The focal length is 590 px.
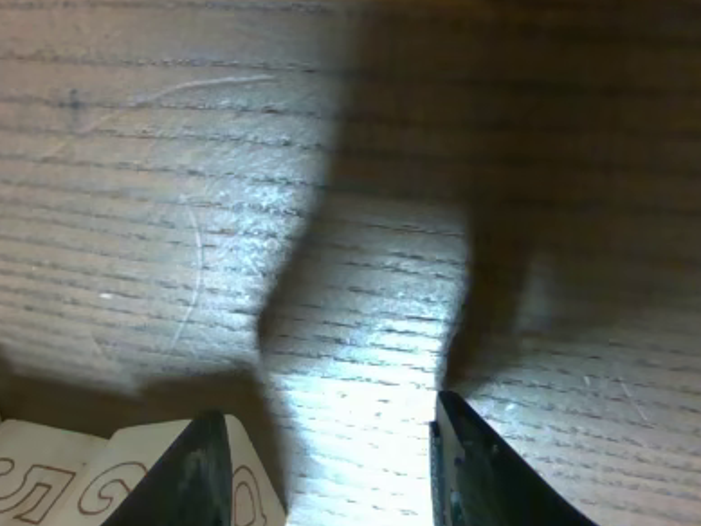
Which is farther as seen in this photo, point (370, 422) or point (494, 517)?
point (370, 422)

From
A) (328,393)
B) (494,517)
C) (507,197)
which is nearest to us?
(494,517)

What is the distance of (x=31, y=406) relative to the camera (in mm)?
124

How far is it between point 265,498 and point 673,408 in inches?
2.99

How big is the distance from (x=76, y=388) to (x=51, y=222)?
0.125 ft

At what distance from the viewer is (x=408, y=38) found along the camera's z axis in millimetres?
77

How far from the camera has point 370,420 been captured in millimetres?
109

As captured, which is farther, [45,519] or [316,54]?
[45,519]

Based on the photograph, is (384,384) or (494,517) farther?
(384,384)

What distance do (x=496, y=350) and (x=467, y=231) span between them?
0.022 m

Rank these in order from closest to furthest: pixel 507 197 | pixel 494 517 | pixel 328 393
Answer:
pixel 494 517 → pixel 507 197 → pixel 328 393

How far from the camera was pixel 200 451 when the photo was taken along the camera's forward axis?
0.252 ft

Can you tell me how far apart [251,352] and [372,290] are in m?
0.027

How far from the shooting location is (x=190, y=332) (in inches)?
4.20

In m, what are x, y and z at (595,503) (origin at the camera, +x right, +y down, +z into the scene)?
(0.043, 0.043, 0.108)

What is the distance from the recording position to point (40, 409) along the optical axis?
0.124 metres

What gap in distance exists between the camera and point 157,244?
0.325 feet

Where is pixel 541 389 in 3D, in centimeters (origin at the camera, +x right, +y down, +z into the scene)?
(3.1, 2.1, 9.9)

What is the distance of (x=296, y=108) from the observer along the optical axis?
0.275 ft

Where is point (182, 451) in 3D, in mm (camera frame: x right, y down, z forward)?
(-22, 25, 76)

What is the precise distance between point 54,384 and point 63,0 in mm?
77

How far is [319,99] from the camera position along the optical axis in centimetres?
8.3
